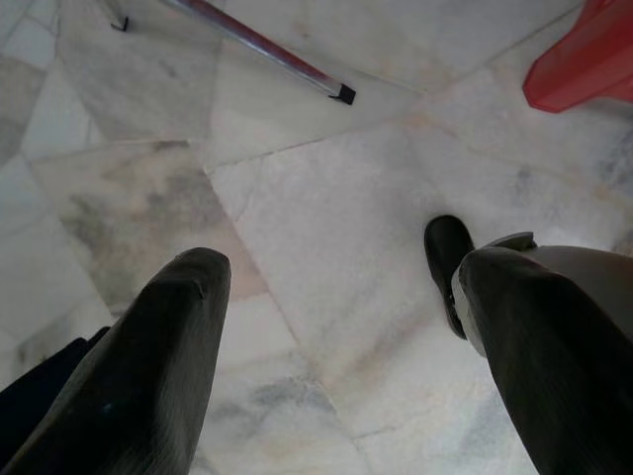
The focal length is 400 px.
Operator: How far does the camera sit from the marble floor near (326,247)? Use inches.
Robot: 25.7 inches.
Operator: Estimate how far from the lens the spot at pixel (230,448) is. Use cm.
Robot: 73.4 centimetres.
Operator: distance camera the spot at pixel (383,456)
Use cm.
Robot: 67.8 centimetres.
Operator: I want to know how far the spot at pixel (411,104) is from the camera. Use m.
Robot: 0.605 metres.
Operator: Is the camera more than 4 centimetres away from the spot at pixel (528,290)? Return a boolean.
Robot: True
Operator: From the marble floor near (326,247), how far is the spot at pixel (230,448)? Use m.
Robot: 0.414 metres.
